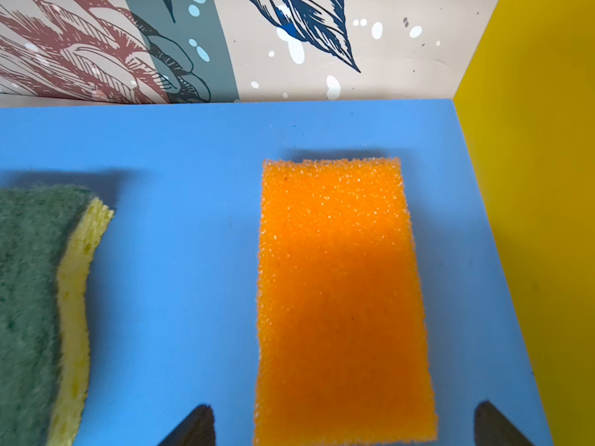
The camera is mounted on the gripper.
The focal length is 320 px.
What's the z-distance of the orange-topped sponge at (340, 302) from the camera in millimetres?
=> 126 mm
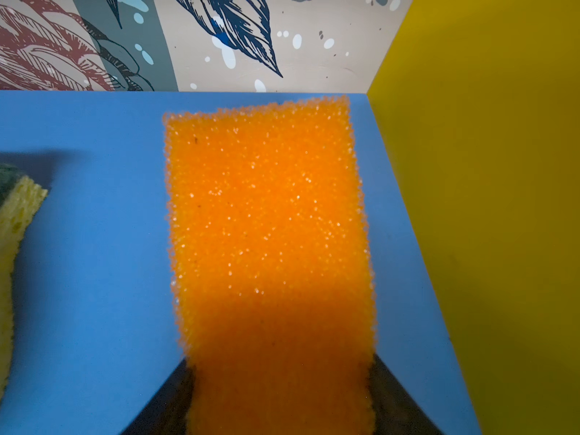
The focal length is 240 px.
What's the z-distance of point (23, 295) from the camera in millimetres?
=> 101 mm
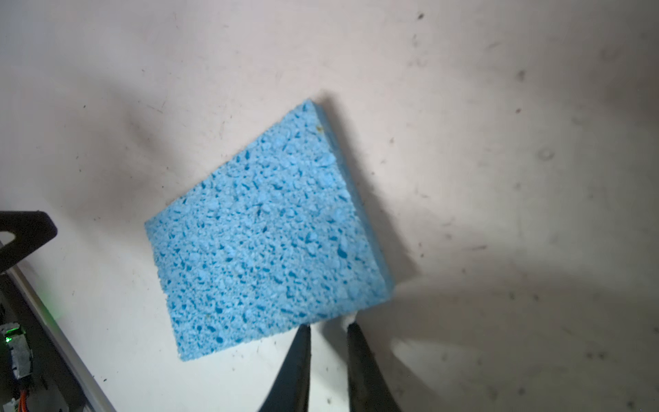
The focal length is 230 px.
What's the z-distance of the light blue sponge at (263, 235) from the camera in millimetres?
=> 97 mm
